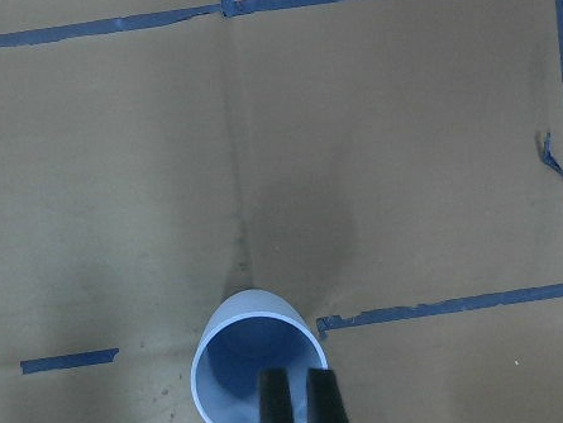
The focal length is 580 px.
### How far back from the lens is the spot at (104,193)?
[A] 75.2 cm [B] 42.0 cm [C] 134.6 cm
[B] 42.0 cm

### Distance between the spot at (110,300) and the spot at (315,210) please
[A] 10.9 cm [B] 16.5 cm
[B] 16.5 cm

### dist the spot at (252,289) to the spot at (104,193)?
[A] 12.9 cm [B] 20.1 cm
[A] 12.9 cm

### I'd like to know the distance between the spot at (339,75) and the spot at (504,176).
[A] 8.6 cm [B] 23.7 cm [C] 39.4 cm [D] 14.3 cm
[D] 14.3 cm

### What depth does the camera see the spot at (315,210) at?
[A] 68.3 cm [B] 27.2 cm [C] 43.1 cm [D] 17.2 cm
[C] 43.1 cm

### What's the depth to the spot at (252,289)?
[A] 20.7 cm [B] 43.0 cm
[B] 43.0 cm

